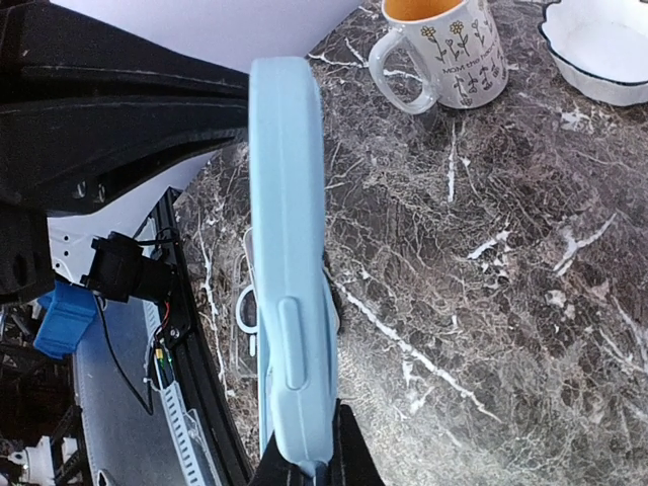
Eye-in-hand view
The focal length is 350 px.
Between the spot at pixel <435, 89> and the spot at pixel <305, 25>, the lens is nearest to the spot at pixel <435, 89>.
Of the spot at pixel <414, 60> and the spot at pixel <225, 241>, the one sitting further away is the spot at pixel <225, 241>.
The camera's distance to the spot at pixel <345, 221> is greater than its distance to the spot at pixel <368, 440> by 9 centimeters.
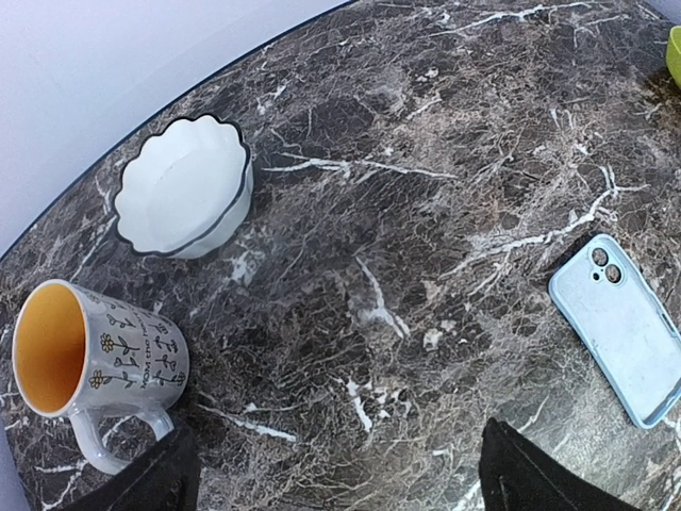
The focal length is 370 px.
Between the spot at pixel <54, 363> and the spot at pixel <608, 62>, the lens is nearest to the spot at pixel <54, 363>.
